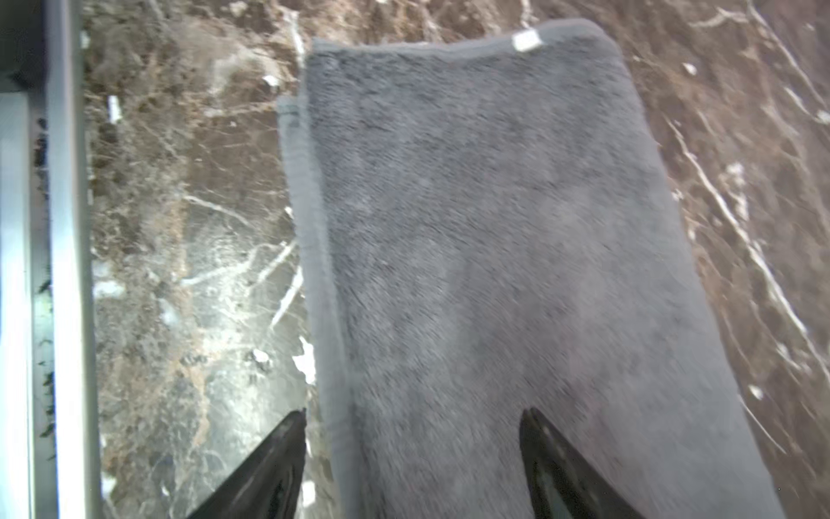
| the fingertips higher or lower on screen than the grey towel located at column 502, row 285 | lower |
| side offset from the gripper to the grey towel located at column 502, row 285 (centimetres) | 5 right |
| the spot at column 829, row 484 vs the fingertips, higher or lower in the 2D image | lower |
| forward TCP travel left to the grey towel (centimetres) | 6 |
